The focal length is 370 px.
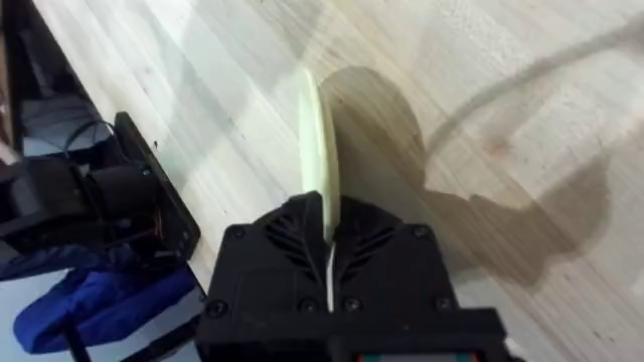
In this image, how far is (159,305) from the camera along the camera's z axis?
1.46 metres

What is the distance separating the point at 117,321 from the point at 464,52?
5.144 feet

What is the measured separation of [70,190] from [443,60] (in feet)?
1.20

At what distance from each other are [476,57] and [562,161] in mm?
61

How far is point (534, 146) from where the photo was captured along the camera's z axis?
0.17 m

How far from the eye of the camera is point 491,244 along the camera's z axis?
7.56 inches

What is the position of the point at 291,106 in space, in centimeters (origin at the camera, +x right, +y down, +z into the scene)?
(-2.5, -5.1, 26.7)

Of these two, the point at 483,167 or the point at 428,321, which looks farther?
the point at 483,167

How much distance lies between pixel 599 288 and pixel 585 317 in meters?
0.02

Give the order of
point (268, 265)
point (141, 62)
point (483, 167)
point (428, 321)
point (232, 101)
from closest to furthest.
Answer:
point (428, 321) < point (268, 265) < point (483, 167) < point (232, 101) < point (141, 62)

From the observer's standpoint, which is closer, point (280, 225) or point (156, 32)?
point (280, 225)

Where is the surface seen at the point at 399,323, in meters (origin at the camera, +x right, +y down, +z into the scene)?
(0.020, 0.041, 0.101)

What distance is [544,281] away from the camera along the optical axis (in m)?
0.18

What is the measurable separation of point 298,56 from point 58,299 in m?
1.55

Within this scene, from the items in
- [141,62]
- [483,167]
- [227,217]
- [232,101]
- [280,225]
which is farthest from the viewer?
[141,62]

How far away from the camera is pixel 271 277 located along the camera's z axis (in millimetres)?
128

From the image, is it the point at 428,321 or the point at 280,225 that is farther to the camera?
the point at 280,225

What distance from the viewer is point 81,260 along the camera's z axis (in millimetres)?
1318

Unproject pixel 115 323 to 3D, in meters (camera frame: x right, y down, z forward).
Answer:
(-0.778, 0.545, 1.354)

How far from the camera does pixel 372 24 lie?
0.21 meters

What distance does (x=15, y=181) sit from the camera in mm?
344

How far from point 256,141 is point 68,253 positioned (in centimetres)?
135.1

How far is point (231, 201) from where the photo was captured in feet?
1.15
